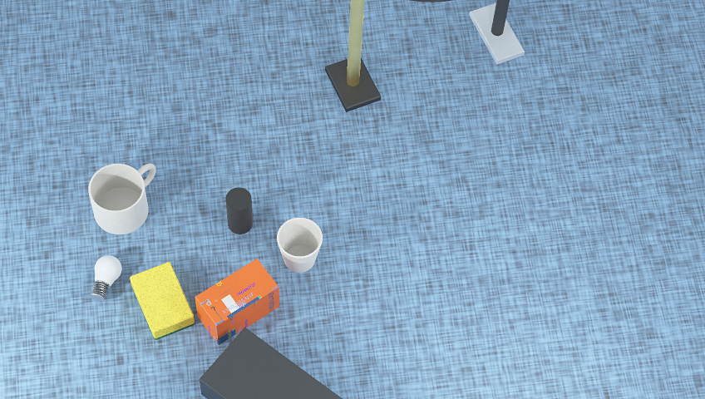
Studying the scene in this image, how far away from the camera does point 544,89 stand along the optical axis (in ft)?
8.991

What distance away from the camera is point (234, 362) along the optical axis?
240.7cm

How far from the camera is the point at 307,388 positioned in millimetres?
2391

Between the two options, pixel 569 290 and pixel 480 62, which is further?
pixel 480 62

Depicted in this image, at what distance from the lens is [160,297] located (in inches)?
98.02

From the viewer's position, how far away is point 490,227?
8.553ft

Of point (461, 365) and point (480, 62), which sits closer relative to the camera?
point (461, 365)

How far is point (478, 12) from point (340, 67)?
10.80 inches

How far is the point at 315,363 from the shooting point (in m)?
2.481

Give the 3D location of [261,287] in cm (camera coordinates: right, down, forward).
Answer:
(-14.3, 13.8, 245.7)

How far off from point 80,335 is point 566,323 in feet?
2.557

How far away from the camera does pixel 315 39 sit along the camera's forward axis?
2.775 meters

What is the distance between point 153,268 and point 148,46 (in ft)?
1.491

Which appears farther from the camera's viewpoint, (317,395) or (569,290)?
(569,290)

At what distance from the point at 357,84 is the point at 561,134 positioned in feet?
1.187

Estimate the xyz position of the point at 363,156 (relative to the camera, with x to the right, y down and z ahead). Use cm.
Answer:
(1.9, -7.3, 266.4)

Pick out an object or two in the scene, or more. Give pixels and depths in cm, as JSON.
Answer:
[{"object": "cylinder", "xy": [239, 210], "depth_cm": 251.3}, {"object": "bulb", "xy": [105, 276], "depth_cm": 250.2}]

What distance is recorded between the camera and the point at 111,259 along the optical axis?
2511 mm
